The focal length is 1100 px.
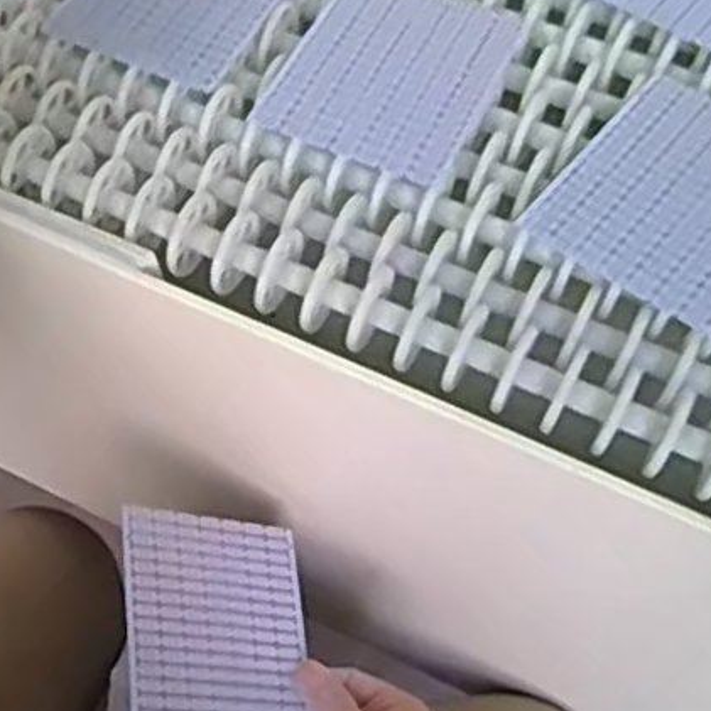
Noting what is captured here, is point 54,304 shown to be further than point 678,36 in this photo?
Yes

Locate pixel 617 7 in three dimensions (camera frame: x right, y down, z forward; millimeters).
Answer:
(137, -183, 641)

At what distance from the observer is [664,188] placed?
0.558m

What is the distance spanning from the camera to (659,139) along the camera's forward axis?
1.896 feet

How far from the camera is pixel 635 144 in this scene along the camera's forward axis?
1.885ft

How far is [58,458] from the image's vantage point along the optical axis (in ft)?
2.520

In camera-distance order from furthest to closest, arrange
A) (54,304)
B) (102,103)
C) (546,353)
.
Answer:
(54,304), (102,103), (546,353)

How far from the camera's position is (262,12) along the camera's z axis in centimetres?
61.7

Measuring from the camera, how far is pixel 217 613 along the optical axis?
55.1 cm

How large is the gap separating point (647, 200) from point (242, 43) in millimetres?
224

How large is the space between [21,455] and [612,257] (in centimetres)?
44.4

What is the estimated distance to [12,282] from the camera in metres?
0.733

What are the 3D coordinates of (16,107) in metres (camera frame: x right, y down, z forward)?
(-0.180, -0.130, 0.584)

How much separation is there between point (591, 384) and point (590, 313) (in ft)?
0.111

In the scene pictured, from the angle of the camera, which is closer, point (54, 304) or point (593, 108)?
point (593, 108)

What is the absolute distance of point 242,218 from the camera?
545 millimetres

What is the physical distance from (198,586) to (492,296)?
0.676ft

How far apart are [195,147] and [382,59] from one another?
0.107 meters

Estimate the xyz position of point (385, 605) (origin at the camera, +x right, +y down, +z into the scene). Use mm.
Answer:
(19, 157, 681)

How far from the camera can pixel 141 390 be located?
76.5cm

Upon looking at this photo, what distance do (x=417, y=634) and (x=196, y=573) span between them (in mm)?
181

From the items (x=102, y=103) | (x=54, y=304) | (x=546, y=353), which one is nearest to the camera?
(x=546, y=353)
